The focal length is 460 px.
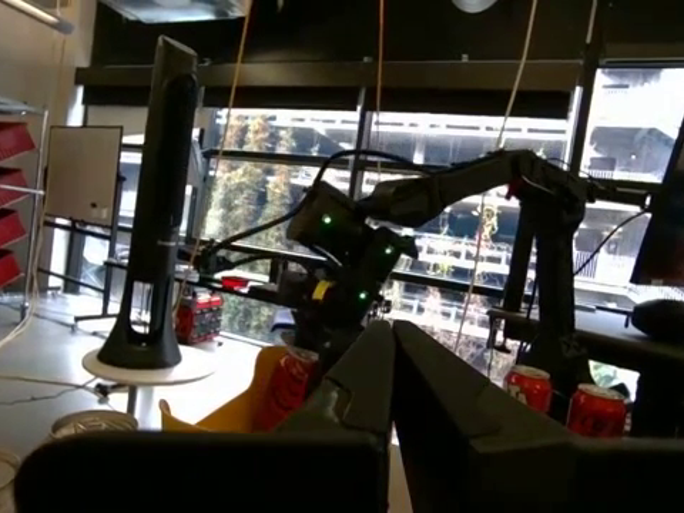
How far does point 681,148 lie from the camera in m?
1.004

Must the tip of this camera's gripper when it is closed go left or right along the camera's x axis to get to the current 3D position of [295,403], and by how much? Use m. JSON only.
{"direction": "left", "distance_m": 0.062}

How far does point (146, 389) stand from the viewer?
5.226 ft

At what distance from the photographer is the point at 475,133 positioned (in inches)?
127.41

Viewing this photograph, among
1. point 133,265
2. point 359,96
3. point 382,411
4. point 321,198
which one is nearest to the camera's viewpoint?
point 382,411

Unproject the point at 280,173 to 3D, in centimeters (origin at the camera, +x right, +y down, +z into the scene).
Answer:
(-51.2, -68.6, 380.7)

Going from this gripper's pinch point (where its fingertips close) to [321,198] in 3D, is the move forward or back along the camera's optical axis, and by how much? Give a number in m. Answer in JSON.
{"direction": "forward", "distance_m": 0.397}

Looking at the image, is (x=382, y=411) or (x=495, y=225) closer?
(x=382, y=411)

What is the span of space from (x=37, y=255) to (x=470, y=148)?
3622mm

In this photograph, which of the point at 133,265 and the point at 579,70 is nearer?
the point at 133,265

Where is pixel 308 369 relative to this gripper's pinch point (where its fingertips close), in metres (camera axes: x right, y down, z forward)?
(-0.047, 0.109, 0.415)

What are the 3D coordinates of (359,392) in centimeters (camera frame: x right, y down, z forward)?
(0.3, 2.0, 6.8)

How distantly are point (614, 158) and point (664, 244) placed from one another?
7.290 feet

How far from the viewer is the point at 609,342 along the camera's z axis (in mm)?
1016

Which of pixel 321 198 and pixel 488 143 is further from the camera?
pixel 488 143

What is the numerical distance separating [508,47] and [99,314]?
3.758 metres

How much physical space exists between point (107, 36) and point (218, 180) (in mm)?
1711

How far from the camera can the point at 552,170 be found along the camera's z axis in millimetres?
618

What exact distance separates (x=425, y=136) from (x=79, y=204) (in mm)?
2694

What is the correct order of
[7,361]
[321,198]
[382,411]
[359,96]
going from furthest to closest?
[359,96] → [7,361] → [321,198] → [382,411]

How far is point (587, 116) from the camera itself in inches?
110.48

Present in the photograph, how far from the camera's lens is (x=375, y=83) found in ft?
11.188

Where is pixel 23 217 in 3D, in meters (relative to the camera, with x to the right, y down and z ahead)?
(-2.614, -0.321, 3.727)

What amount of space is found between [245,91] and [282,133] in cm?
48.2

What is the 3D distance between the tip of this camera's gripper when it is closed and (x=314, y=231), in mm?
399

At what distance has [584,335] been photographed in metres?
1.040

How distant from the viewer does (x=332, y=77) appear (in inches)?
138.55
